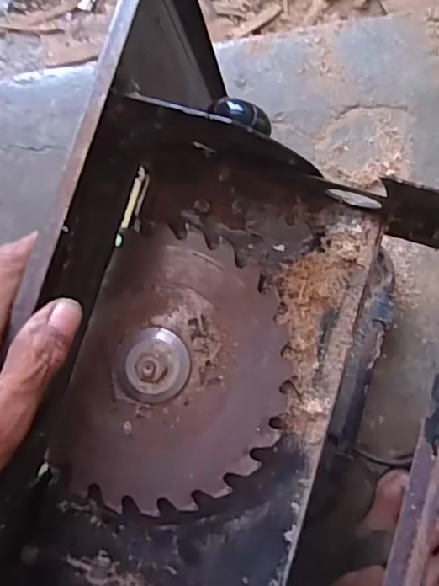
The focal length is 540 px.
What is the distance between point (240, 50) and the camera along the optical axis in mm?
600

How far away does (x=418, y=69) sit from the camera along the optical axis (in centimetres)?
56.8

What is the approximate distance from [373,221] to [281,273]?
78mm

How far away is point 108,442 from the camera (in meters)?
0.39

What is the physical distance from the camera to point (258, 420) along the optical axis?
381 mm

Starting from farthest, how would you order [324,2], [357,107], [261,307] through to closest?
1. [324,2]
2. [357,107]
3. [261,307]

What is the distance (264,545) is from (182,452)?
8.7 centimetres

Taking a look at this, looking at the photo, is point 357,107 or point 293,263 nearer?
point 293,263

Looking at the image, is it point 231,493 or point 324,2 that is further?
point 324,2

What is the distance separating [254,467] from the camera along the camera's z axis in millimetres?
383

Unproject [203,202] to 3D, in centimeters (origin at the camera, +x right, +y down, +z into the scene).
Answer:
(-1.1, -6.8, 39.4)

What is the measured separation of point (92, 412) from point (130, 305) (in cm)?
7.5

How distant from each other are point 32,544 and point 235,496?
0.14 m

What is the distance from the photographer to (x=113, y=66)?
27.2cm

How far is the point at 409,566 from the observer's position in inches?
12.81

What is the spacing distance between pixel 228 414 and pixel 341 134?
1.152 feet

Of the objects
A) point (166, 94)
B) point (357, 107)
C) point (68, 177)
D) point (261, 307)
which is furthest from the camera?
point (357, 107)

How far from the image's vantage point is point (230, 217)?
0.40 metres

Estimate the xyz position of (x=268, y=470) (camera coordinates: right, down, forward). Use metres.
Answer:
(0.036, 0.123, 0.402)

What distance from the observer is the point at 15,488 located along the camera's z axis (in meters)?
0.36

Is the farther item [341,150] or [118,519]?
[341,150]

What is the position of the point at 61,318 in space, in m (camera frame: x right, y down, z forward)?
(-0.077, 0.011, 0.278)

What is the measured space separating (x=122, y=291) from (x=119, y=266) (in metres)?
0.02
